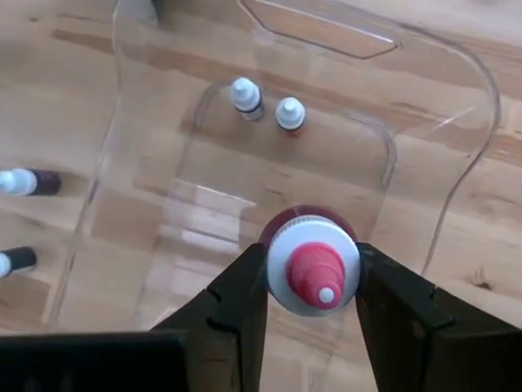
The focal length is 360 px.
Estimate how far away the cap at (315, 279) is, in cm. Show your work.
Actual size ≈ 1.6 cm
Endpoints: (315, 243), (315, 306)
Apparent size = 306 − 243 = 63 px
Distance from the camera = focal length × actual size / apparent size = 360 × 1.6 / 63 = 9.1 cm
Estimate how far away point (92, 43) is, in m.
0.263
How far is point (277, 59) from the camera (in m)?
0.256
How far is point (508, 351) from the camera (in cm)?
4.2
